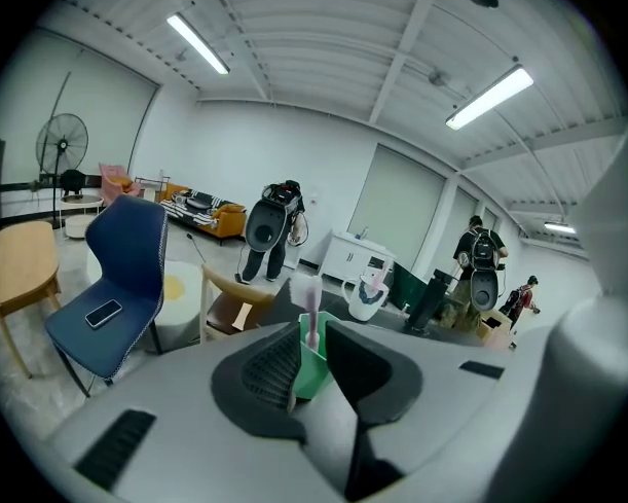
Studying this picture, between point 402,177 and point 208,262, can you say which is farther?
point 402,177

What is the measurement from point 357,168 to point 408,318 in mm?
2617

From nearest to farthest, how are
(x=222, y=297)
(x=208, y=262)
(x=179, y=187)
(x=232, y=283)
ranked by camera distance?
1. (x=232, y=283)
2. (x=222, y=297)
3. (x=208, y=262)
4. (x=179, y=187)

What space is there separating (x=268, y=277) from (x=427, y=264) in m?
2.86

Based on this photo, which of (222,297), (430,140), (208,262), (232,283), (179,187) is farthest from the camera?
(179,187)

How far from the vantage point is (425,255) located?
2.60m

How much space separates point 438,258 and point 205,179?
497.6cm

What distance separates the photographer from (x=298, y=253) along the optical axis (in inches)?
94.58

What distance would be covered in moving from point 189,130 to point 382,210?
14.414 ft

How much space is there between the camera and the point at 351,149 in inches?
91.81

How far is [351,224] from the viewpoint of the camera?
269.4cm

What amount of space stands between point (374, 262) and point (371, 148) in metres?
1.96

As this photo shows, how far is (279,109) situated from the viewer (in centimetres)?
219.2

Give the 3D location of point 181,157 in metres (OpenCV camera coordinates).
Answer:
(-2.878, -2.028, 2.401)

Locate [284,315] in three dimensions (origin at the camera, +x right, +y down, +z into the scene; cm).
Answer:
(-5.9, 12.8, 29.6)

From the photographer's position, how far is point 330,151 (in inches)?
92.80

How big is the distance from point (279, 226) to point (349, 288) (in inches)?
65.70

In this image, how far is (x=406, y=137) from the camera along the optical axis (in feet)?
6.51

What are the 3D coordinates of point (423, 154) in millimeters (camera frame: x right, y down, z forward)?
(2049, -1776, 2236)

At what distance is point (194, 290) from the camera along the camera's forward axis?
35.73 inches

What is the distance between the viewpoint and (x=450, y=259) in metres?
2.67

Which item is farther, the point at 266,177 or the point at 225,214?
the point at 266,177
